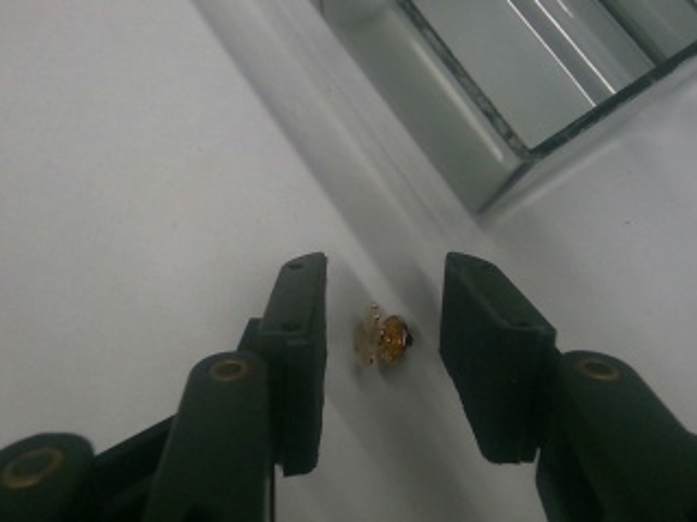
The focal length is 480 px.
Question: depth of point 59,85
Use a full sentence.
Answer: From where the picture was taken, point 59,85 is about 4.9 inches away.

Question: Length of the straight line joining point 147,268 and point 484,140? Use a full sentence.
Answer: In the real scene, point 147,268 and point 484,140 are separated by 3.3 inches, point to point.

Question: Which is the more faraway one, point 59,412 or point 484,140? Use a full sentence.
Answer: As for point 59,412 and point 484,140, the farther away is point 59,412.

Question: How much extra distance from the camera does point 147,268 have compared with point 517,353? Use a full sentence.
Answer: Taking point 517,353 as the reference, point 147,268 is farther away by 1.8 inches.

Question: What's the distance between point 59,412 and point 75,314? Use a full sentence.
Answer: The straight-line distance between point 59,412 and point 75,314 is 0.9 inches.

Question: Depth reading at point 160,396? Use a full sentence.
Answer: From where the picture was taken, point 160,396 is about 4.3 inches away.

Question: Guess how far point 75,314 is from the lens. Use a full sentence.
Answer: The camera sees point 75,314 at a depth of 4.4 inches.

